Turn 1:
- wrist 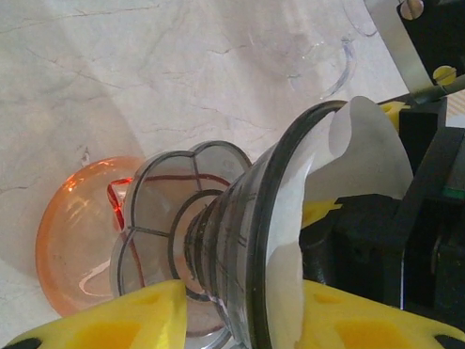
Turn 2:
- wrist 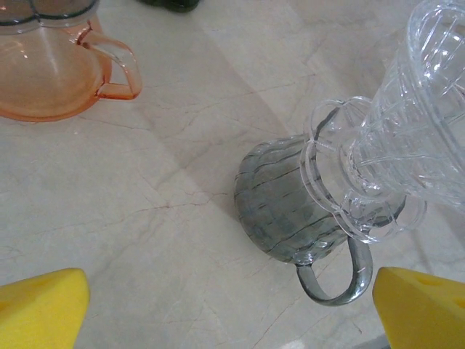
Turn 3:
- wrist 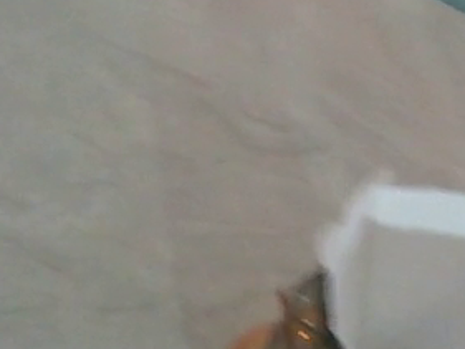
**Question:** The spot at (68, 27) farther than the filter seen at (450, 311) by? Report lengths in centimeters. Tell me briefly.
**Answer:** Roughly 21.1 cm.

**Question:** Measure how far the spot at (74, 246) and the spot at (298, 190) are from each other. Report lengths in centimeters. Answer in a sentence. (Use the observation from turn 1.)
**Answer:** They're about 17.1 cm apart.

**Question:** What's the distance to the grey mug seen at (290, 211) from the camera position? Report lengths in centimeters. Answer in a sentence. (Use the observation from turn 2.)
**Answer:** That's 19.0 cm.

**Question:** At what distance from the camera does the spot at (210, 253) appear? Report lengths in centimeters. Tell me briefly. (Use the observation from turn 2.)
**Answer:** Roughly 22.4 cm from the viewpoint.

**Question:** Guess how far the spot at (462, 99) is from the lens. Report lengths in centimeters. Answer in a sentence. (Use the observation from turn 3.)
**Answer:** It's roughly 55.2 cm from the lens.

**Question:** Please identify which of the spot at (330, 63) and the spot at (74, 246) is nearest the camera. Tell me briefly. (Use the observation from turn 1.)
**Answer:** Looks like the spot at (74, 246).

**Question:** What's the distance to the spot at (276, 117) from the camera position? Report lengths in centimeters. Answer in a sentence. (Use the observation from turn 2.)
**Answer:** Its depth is about 29.5 cm.

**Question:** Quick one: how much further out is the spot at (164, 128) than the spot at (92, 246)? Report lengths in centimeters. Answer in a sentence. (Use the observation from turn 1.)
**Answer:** Depth difference is 4.5 cm.

